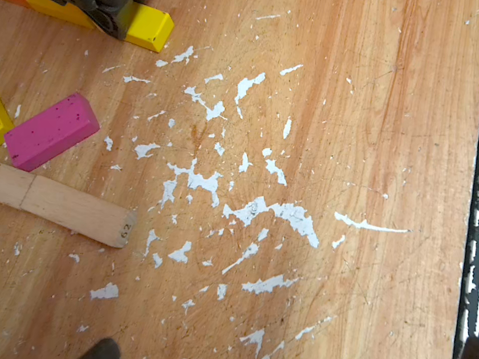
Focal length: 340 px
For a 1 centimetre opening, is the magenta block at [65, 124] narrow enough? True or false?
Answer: False
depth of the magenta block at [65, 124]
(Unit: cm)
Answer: 25 centimetres
